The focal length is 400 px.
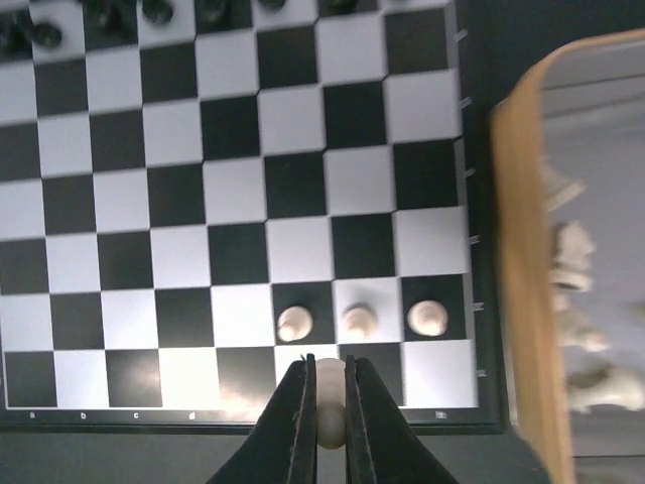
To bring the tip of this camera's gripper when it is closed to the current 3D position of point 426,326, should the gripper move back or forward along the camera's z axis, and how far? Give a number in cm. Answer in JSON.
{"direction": "forward", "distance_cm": 8.4}

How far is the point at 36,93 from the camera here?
213 millimetres

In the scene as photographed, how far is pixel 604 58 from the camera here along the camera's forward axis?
7.02 inches

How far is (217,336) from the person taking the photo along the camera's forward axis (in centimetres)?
20.1

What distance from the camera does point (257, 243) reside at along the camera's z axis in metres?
0.197

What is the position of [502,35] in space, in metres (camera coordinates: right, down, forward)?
(0.091, -0.103, 0.193)

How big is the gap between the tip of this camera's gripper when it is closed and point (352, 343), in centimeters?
9.9

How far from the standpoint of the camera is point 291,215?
19.5 centimetres

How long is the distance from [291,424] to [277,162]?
15.1 centimetres

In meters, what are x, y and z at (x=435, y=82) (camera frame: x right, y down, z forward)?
(0.056, -0.076, 0.186)

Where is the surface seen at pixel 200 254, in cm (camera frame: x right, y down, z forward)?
(-6.0, 0.6, 20.1)

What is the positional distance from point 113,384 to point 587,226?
0.836 ft

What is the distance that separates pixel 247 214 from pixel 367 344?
8.7 cm

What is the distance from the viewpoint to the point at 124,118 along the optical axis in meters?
0.206

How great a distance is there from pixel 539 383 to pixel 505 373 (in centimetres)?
2.6

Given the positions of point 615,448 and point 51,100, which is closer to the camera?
point 615,448

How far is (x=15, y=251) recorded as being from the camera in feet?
0.711

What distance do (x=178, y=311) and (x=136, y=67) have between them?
0.425ft

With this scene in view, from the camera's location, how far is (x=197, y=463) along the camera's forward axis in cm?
22.1

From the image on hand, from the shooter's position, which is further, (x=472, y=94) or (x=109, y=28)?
(x=109, y=28)

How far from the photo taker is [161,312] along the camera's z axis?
0.205 meters

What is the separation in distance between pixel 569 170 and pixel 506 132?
50mm

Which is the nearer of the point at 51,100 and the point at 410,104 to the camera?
the point at 410,104

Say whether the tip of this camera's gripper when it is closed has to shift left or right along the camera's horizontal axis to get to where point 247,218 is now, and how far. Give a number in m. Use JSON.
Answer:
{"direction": "left", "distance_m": 0.038}

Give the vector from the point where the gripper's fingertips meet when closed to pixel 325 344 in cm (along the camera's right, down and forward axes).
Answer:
(0.0, 1.6, 9.8)
